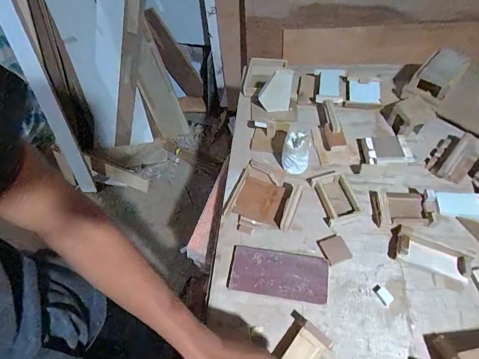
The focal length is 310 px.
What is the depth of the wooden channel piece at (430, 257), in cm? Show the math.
Endpoints: (389, 242), (471, 269)
Physical size: about 17.2 cm
Apparent size = sqrt((471 - 389)^2 + (269 - 242)^2) = 86 px
Depth = focal length * physical size / apparent size = 310 * 17.2 / 86 = 62.0 cm
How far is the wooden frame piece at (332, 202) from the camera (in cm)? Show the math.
Endpoints: (325, 173), (347, 223)
Physical size: about 12.3 cm
Apparent size = sqrt((347 - 325)^2 + (223 - 173)^2) = 55 px
Depth = focal length * physical size / apparent size = 310 * 12.3 / 55 = 69.3 cm
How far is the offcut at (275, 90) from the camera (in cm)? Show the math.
Endpoints: (277, 69), (277, 111)
Physical size: about 11.0 cm
Apparent size = 111 - 69 = 42 px
Depth = focal length * physical size / apparent size = 310 * 11.0 / 42 = 81.2 cm
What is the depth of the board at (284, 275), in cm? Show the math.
Endpoints: (230, 265), (327, 282)
Physical size: about 20.1 cm
Apparent size = sqrt((327 - 230)^2 + (282 - 265)^2) = 98 px
Depth = focal length * physical size / apparent size = 310 * 20.1 / 98 = 63.6 cm
